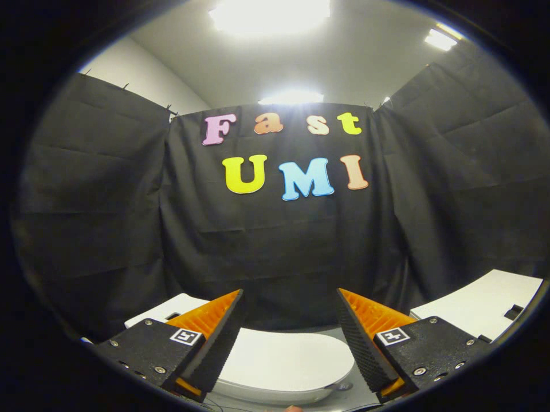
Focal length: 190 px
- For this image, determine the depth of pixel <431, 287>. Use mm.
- 648 millimetres
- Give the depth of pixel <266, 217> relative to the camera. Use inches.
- 49.3 inches
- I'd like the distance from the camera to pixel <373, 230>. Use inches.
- 45.7 inches
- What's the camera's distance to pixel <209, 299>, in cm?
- 108.5 centimetres
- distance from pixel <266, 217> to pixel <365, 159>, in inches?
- 35.7 inches
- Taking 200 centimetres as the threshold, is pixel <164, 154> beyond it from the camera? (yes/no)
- No
